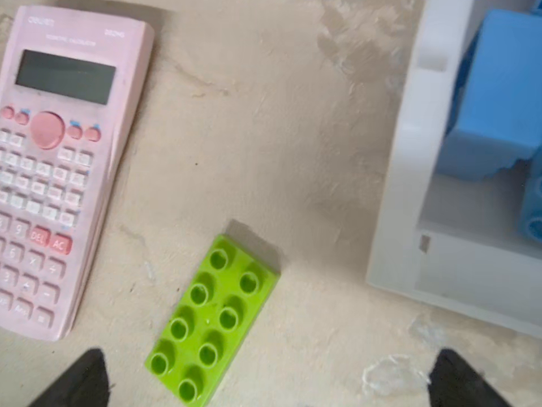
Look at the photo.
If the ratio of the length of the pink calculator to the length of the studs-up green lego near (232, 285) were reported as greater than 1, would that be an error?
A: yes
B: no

B

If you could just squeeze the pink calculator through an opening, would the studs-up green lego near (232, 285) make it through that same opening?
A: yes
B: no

A

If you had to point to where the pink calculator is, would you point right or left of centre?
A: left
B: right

A

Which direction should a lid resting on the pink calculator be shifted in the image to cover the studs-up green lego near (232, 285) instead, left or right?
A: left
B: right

B

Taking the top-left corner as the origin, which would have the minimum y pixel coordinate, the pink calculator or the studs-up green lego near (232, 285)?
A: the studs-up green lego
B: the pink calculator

B

